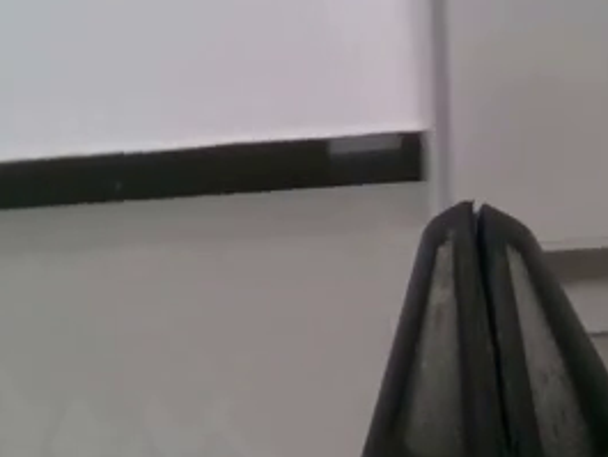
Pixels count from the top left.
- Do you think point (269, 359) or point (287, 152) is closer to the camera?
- Point (269, 359) sits closer.
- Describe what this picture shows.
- A closed gripper with dark-edged fingers points up from the lower right in front of plain pale surfaces, with a dark horizontal band crossing the left side.
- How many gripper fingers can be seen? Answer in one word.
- Two
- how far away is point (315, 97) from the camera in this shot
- 73.5 cm.
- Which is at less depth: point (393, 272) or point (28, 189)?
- Going with point (393, 272).
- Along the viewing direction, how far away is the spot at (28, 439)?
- Approximately 64.3 cm.
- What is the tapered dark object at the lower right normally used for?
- Gripping and picking things up.
